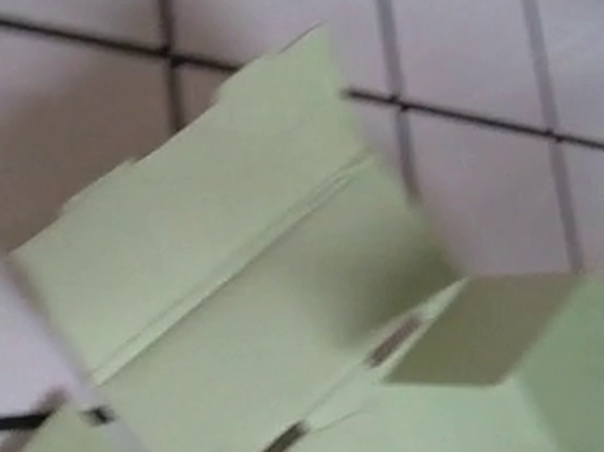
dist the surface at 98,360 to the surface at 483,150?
196 mm
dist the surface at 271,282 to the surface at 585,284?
77 mm
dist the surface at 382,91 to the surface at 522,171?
83 mm
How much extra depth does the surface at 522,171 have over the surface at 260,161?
138 mm
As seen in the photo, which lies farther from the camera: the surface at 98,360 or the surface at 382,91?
The surface at 382,91
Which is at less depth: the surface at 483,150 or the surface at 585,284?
The surface at 585,284
